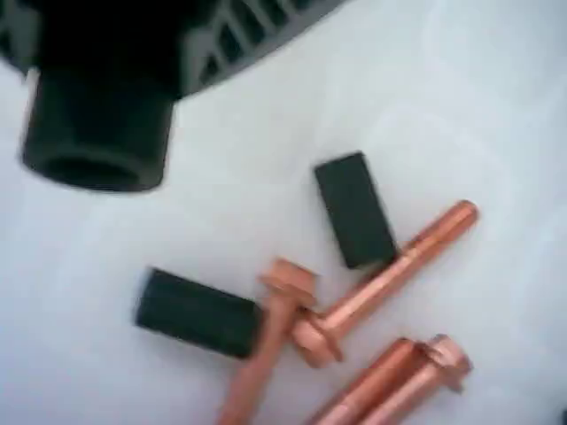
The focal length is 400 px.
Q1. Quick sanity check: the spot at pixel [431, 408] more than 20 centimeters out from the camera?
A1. yes

